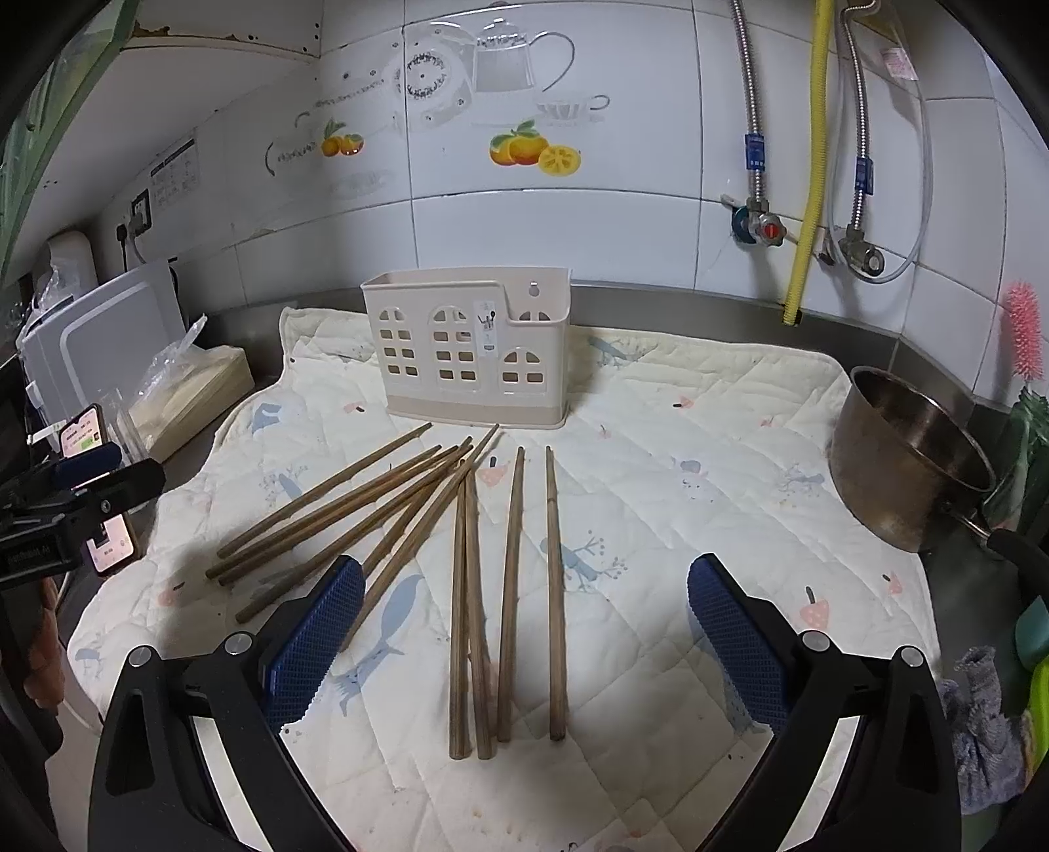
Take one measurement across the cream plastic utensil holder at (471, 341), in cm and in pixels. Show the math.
Actual span ~ 15.6 cm
Edges: (466, 267), (466, 423)
Span in pixels = 423 - 267 = 156 px
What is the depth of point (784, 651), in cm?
6.2
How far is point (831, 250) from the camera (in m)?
0.322
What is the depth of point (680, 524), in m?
0.277
